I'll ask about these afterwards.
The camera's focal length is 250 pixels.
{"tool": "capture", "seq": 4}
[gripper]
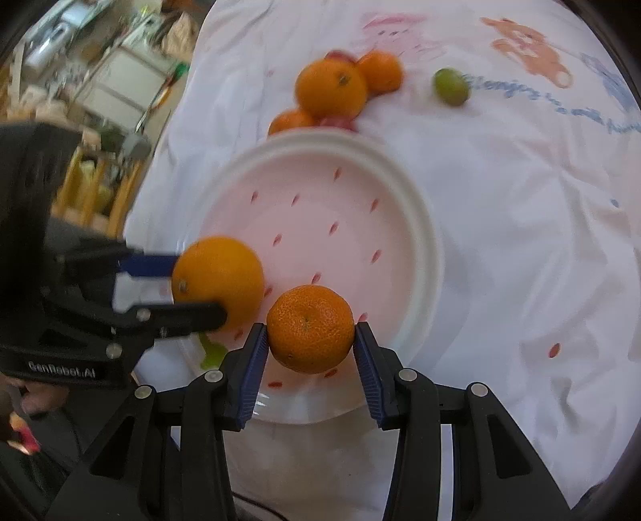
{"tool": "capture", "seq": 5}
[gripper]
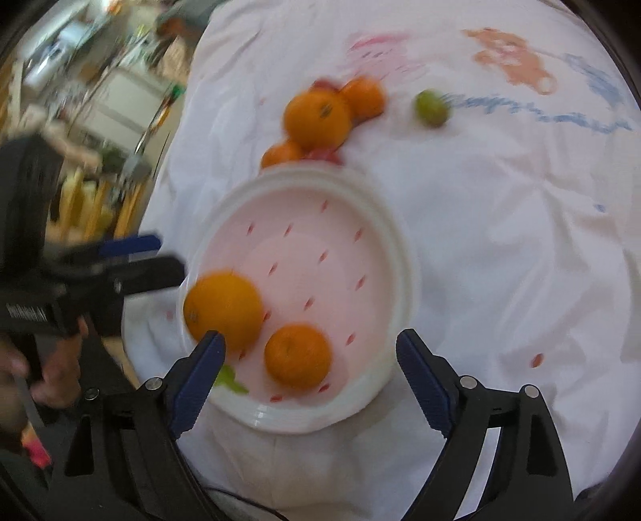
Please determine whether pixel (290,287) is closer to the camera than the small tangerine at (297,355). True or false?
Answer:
false
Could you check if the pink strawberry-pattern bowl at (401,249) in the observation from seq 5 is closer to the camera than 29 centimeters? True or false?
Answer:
true
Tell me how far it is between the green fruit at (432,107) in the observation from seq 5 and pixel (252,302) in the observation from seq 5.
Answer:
Just about 20.8 centimeters.
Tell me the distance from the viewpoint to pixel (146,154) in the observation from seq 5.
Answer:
169.2 centimeters, roughly.
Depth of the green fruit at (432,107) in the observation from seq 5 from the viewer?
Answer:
Maybe 15.3 centimeters.
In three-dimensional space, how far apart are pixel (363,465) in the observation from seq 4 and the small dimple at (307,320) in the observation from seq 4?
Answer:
Close to 10.2 centimeters.
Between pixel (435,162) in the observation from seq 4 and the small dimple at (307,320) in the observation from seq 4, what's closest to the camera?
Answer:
The small dimple at (307,320) in the observation from seq 4, it seems.
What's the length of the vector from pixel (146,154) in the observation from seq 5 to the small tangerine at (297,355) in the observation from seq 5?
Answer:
I'd say 239.3 centimeters.
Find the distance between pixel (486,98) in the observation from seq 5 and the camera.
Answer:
The depth is 14.2 centimeters.
